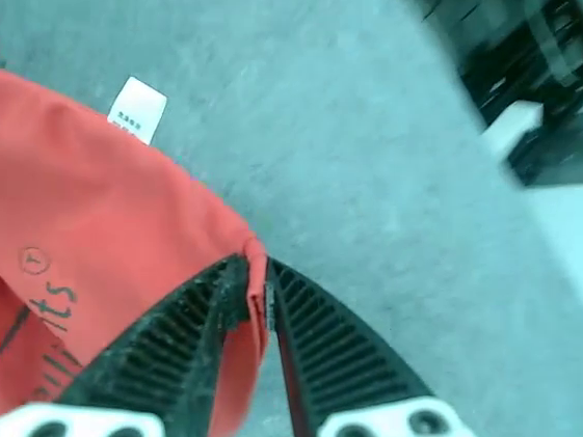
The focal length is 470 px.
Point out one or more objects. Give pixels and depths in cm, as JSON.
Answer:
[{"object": "red shirt", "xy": [73, 224], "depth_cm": 16.6}]

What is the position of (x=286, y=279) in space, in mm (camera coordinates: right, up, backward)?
(-1, -16, -126)

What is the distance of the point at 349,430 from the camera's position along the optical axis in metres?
0.076

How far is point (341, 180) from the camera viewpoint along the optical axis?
31.0 cm

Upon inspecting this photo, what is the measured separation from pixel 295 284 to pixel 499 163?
0.973ft

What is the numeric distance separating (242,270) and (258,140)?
0.547 ft

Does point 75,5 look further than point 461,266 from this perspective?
No

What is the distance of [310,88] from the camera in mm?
302

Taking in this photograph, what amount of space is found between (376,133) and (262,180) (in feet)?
0.294

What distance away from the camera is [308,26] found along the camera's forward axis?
30.2cm

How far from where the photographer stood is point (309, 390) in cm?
8.9

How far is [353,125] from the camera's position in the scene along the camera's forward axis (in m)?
0.314

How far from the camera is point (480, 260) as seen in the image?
0.357 metres

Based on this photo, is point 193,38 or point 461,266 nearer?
point 193,38

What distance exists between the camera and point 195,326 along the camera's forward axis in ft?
0.344

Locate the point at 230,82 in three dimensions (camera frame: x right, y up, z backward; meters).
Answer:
(-0.037, 0.082, -0.281)

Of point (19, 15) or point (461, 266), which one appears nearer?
point (19, 15)

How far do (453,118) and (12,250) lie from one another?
0.971 ft
